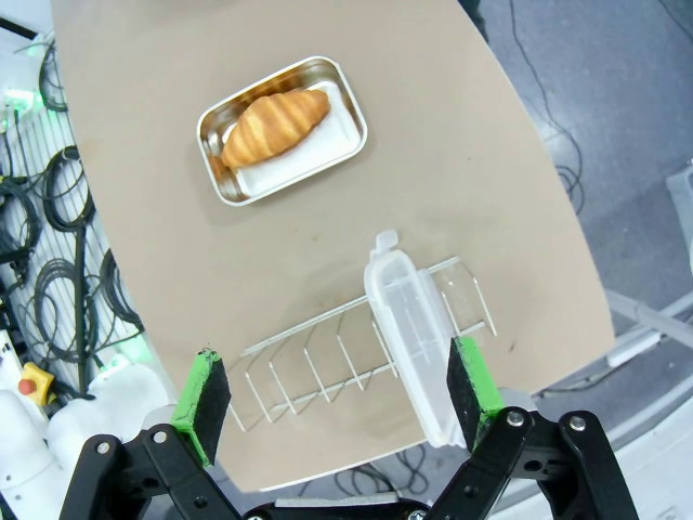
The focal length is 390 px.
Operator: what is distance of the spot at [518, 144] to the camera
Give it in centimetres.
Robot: around 43.1 cm
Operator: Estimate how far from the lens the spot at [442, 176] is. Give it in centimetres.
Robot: around 44.9 cm
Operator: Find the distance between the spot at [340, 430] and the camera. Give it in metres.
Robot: around 0.501 m
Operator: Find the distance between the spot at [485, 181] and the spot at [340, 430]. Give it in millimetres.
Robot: around 371 mm
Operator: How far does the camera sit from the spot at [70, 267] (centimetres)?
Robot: around 70.4 cm
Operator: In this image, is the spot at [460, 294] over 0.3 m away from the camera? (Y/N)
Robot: Y
